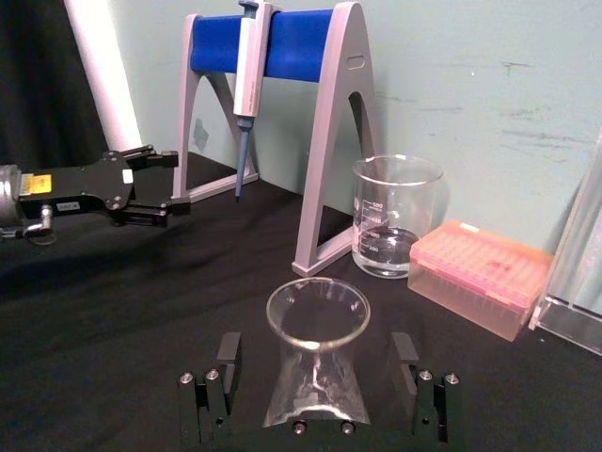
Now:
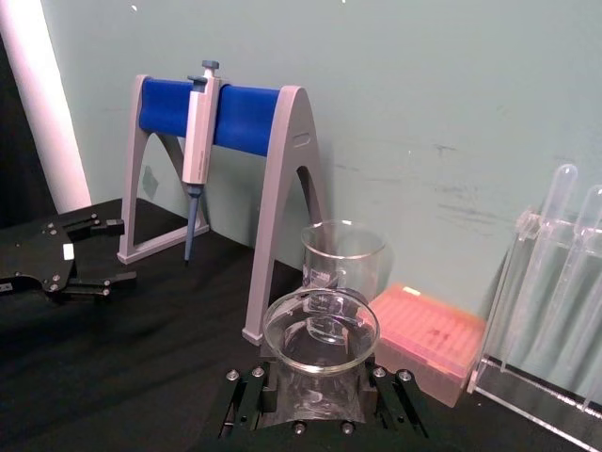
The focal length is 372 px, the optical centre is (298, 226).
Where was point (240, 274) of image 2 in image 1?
[289, 217]
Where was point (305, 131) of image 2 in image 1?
[359, 53]
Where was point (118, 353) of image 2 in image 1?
[173, 280]
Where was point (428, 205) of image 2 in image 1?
[491, 133]
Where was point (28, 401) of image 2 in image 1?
[96, 314]
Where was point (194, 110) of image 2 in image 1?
[245, 38]
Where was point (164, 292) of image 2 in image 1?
[215, 231]
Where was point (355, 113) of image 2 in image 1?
[412, 36]
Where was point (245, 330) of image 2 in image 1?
[294, 264]
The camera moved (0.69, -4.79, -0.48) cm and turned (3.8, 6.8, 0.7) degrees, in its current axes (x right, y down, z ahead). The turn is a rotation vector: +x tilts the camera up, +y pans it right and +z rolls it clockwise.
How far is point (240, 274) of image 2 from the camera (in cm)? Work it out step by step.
In image 1: (289, 217)
Lens distortion: small
Corrected for the turn = (289, 217) rotated by (-3.8, -6.8, -0.7) degrees = (244, 242)
Disparity in y = 242 − 274 = -32 px
Pixels from centre = 242 − 226 = 16 px
Depth = (focal length × move down − pixels from centre × move ahead) ÷ disparity = (372 × (-4.79) − 16 × (-0.48)) ÷ (-32) = (-1781.88 − (-7.68)) ÷ (-32) = -1774.2 ÷ (-32) = 55.4 cm
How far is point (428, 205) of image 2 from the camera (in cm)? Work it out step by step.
In image 1: (491, 133)
Lens distortion: small
Corrected for the turn = (491, 133) rotated by (-3.8, -6.8, -0.7) degrees = (435, 161)
Disparity in y = 161 − 205 = -44 px
Pixels from centre = 161 − 226 = -65 px
Depth = (focal length × move down − pixels from centre × move ahead) ÷ disparity = (372 × (-4.79) − (-65) × (-0.48)) ÷ (-44) = (-1781.88 − 31.2) ÷ (-44) = -1813.08 ÷ (-44) = 41.2 cm
